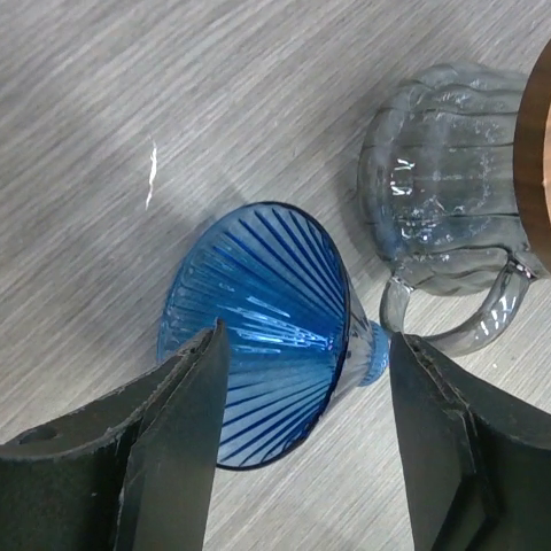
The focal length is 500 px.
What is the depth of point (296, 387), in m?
0.168
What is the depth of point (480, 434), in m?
0.071
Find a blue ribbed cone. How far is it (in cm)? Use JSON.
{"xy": [262, 278], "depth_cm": 17.5}
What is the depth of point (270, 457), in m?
0.165
